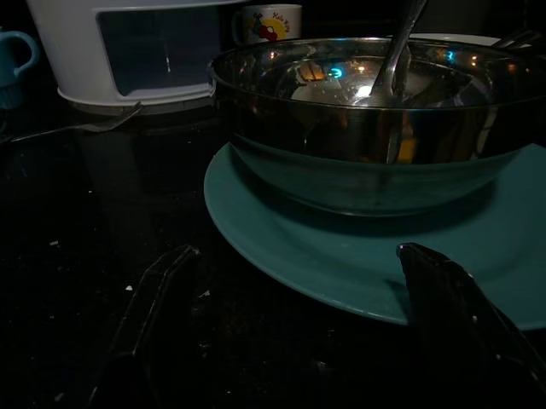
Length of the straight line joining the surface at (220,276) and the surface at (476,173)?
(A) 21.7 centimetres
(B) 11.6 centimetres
(B)
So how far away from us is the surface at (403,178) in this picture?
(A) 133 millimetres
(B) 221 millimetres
(A)
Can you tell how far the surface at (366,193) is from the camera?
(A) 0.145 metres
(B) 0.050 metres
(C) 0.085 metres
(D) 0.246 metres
(A)
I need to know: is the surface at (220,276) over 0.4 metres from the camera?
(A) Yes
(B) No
(B)
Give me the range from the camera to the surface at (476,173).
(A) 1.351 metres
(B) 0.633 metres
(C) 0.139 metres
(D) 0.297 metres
(C)
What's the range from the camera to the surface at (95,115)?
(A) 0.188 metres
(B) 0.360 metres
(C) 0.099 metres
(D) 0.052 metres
(B)
